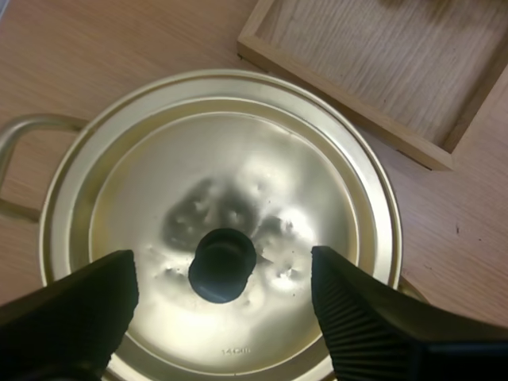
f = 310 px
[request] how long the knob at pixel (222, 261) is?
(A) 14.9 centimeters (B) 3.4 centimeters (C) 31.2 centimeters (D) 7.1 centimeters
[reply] B
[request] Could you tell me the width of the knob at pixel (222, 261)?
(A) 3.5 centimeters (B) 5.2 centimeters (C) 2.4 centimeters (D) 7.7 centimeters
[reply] C
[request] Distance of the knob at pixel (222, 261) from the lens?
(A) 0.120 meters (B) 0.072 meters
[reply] A
